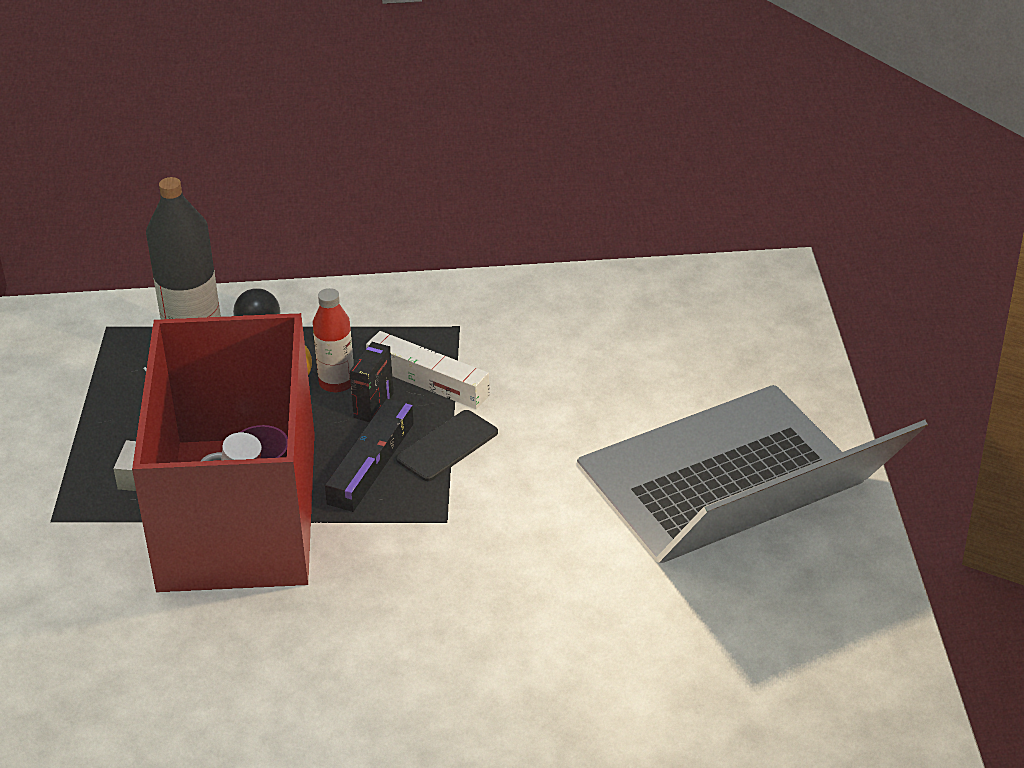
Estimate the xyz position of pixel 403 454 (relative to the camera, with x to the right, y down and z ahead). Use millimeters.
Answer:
(-153, 99, 2757)

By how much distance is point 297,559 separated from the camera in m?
2.545

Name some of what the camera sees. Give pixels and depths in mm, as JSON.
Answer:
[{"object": "box", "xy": [435, 371], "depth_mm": 2841}, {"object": "phone", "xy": [447, 445], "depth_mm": 2770}]

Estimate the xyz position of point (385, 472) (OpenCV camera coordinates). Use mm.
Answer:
(-177, 124, 2741)

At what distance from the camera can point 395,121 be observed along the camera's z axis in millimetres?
4800

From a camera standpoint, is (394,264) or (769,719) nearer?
(769,719)

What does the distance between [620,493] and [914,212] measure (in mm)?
2018

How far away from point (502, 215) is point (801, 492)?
79.84 inches

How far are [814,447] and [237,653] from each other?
855mm

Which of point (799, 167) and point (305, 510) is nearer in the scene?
point (305, 510)

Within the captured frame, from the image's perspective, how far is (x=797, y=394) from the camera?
285.6cm

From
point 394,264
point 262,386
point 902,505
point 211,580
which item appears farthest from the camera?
point 394,264

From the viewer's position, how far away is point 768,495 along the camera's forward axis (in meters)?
2.485

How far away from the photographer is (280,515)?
8.180 ft

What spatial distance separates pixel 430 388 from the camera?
2869 mm

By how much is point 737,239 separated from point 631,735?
2.191 meters

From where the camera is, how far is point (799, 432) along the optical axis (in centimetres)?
277.4

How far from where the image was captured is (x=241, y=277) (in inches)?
170.26
